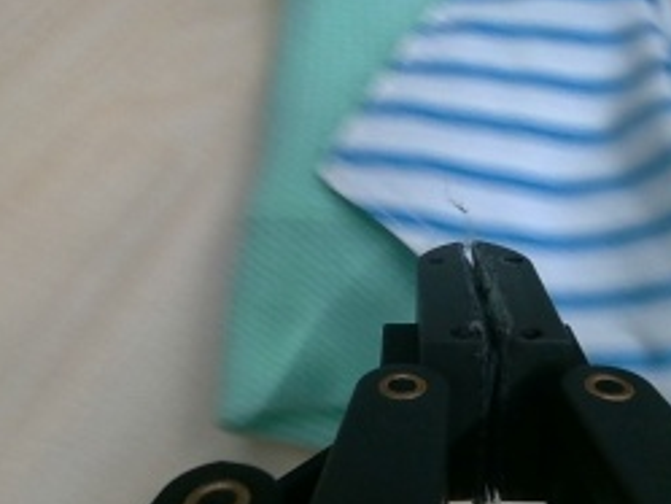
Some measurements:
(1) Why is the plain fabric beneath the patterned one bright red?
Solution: The plain fabric is not red; it is green.
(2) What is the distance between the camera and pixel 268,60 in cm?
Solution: 17.7
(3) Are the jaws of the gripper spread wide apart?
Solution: No, they are not.
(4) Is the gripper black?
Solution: Yes, it is.
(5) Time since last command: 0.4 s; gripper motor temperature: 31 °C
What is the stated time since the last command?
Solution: 0.4 s
